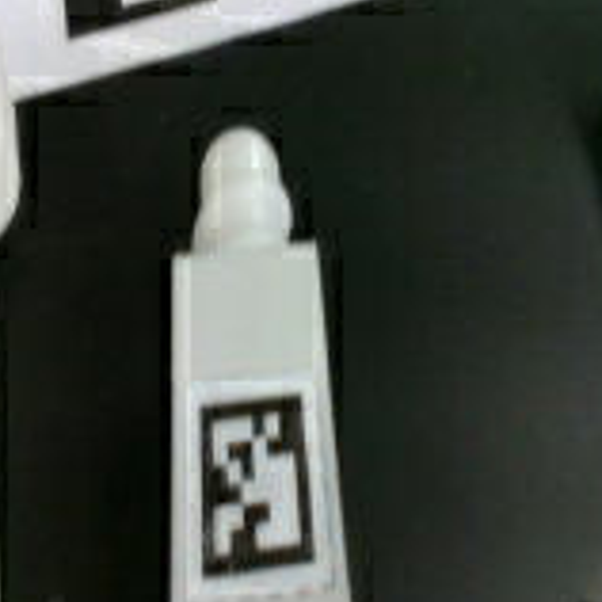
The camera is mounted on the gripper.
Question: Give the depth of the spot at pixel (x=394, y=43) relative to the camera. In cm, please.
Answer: The spot at pixel (x=394, y=43) sits about 19.8 cm away.

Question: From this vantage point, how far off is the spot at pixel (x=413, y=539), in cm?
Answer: The depth is 13.9 cm.

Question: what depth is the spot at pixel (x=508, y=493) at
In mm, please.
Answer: About 144 mm from the camera.

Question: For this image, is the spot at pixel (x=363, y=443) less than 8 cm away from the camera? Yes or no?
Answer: No.

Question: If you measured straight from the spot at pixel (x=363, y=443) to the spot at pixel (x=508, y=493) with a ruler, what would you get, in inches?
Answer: Just about 1.4 in.

